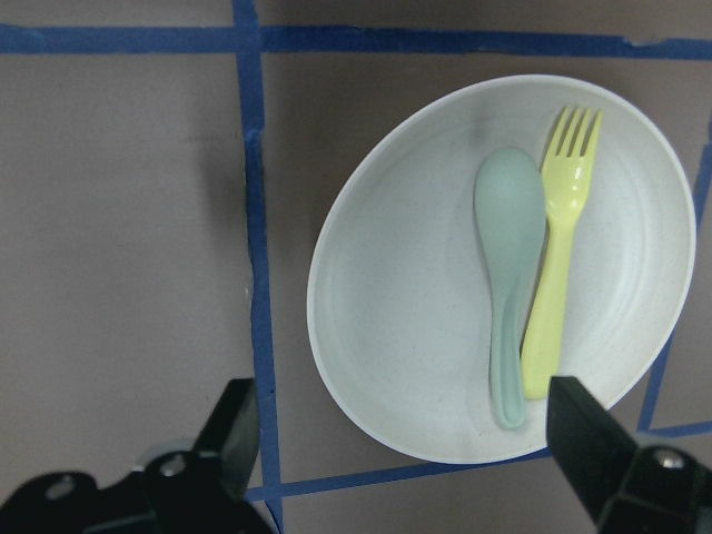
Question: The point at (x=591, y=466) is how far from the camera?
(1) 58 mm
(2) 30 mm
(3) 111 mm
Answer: (3)

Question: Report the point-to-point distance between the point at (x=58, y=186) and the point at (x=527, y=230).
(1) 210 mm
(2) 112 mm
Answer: (1)

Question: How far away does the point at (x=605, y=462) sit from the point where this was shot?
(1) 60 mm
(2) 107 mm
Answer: (2)

